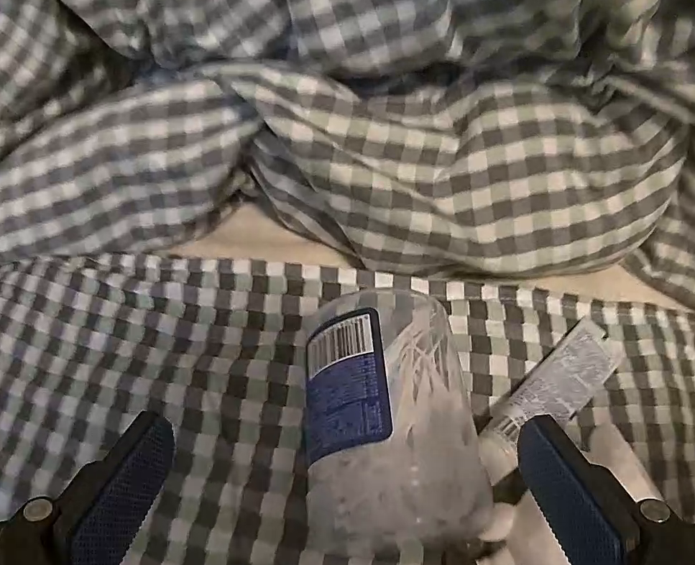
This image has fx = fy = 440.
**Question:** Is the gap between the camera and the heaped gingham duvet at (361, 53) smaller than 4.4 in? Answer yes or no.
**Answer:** No

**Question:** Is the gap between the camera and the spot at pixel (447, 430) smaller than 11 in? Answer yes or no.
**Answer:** Yes

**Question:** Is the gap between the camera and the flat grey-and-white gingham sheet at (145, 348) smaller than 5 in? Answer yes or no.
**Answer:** No

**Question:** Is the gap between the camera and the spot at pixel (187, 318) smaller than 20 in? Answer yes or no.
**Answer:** Yes

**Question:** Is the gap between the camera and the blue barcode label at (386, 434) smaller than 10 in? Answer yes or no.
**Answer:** Yes

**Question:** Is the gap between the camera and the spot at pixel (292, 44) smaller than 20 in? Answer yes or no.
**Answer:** Yes

